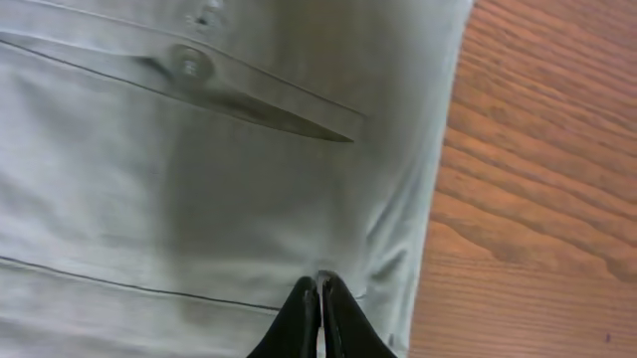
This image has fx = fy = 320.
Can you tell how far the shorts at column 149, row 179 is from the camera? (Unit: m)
0.119

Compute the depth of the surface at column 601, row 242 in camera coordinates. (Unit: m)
0.193

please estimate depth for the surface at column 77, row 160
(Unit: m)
0.113

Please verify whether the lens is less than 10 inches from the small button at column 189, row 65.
yes

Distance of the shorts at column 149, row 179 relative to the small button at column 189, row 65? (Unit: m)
0.044

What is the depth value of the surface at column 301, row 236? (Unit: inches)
5.4

